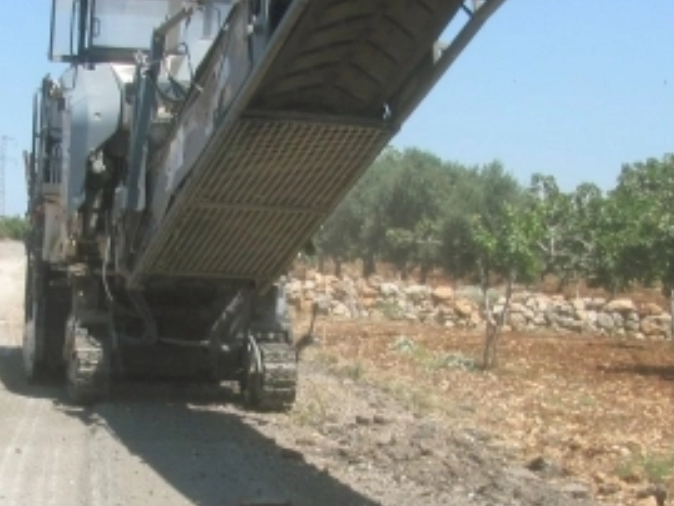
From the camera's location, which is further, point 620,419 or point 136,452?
point 620,419

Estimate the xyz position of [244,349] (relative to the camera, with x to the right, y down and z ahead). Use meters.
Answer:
(-0.86, 0.89, 13.47)

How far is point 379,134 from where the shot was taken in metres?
9.55

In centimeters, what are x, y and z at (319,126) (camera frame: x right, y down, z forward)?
(-12, -81, 948)

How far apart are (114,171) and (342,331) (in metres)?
16.7

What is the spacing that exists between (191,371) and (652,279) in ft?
48.0

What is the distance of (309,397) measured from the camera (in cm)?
1513

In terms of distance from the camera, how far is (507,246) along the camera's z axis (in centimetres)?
2561

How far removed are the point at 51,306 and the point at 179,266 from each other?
3271 mm

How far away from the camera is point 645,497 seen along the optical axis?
1089 cm

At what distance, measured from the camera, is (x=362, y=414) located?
556 inches

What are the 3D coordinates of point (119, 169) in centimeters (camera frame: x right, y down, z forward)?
(-191, -73, 1273)

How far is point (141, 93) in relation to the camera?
38.2 ft

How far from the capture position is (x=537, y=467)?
39.0ft

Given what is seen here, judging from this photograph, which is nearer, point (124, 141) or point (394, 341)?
point (124, 141)

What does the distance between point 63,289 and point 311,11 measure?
23.4ft

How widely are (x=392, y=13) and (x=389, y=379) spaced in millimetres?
10928

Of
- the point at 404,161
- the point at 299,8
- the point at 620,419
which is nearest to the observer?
the point at 299,8

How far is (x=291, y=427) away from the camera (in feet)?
41.2

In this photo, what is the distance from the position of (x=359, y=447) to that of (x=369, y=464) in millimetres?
790

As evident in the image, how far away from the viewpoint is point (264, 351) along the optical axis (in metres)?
13.0

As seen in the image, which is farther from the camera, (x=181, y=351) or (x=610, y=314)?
(x=610, y=314)

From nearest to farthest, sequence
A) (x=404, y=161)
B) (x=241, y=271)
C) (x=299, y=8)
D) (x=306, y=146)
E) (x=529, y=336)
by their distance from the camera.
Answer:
(x=299, y=8) → (x=306, y=146) → (x=241, y=271) → (x=529, y=336) → (x=404, y=161)
